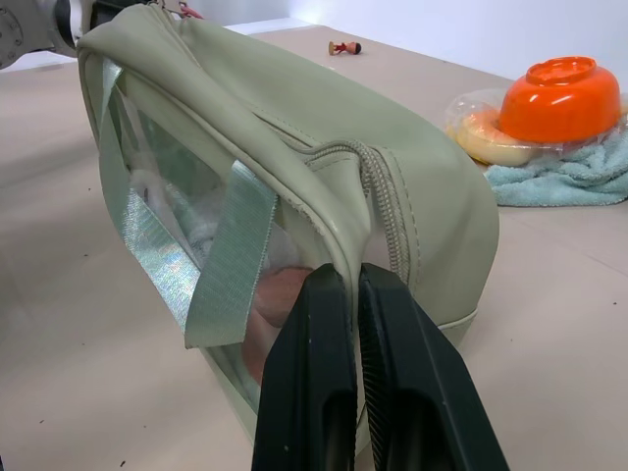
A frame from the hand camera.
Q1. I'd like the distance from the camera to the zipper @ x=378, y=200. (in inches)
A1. 4.1in.

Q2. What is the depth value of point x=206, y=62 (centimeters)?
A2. 17.7cm.

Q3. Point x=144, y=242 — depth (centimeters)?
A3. 18.6cm.

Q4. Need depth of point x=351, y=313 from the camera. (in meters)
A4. 0.090m.

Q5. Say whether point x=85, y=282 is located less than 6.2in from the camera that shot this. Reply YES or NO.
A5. NO.

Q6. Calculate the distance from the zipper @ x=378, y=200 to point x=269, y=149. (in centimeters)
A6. 3.4cm.

